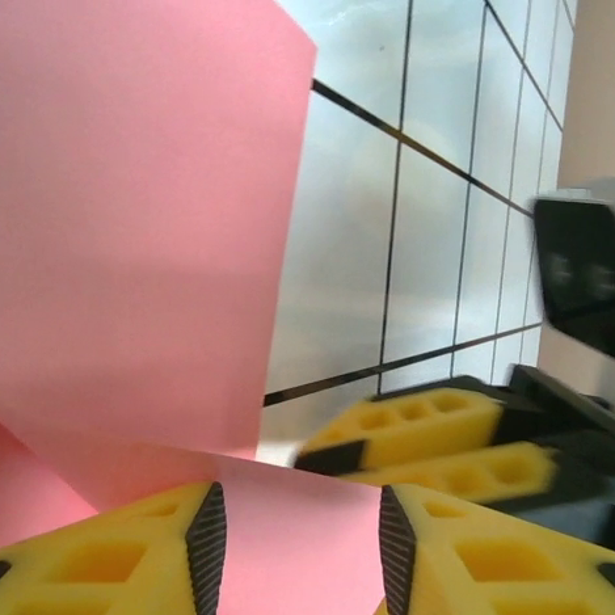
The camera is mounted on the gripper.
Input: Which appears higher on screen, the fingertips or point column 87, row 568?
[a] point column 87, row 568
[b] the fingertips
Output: b
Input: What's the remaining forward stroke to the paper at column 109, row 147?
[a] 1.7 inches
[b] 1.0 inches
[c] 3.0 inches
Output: a
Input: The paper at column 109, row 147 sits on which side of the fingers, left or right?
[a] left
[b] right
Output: a
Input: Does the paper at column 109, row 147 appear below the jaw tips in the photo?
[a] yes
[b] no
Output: b
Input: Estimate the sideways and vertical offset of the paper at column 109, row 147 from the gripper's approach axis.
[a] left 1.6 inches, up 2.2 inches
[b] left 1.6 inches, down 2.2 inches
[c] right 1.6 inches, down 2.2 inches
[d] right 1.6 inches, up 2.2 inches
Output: a
